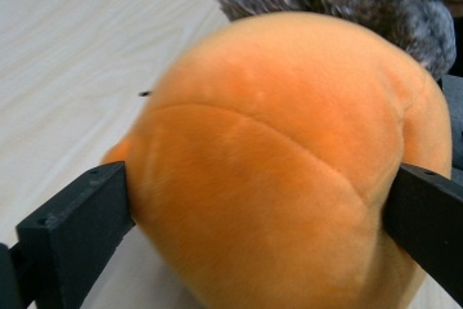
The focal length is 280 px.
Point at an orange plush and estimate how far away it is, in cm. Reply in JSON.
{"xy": [266, 168], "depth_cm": 7.5}
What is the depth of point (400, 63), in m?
0.086
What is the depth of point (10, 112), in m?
0.178
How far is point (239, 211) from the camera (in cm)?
7.7
